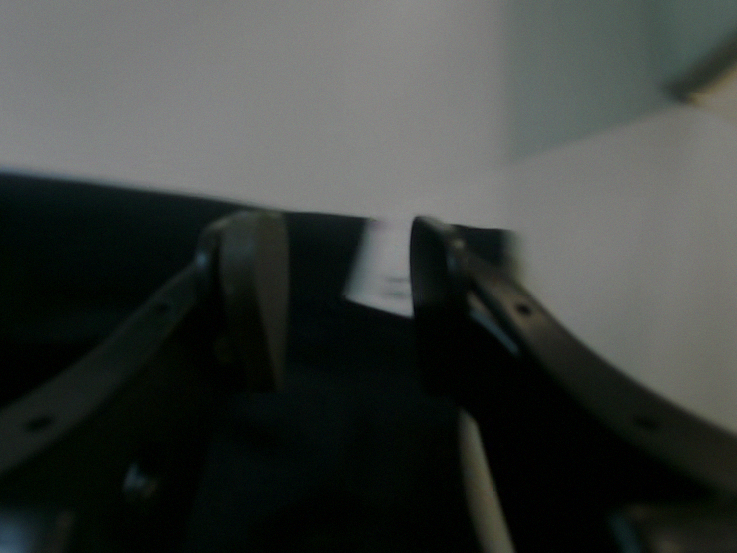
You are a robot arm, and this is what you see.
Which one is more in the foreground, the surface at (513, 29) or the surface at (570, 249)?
surface at (570, 249)

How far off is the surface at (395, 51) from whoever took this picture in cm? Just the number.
25.5

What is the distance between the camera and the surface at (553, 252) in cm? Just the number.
23.9

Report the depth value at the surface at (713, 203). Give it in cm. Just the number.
28.7

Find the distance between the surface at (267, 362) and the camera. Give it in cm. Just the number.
9.0

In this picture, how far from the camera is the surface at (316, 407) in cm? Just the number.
18.3

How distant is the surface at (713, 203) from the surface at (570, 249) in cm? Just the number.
12.6

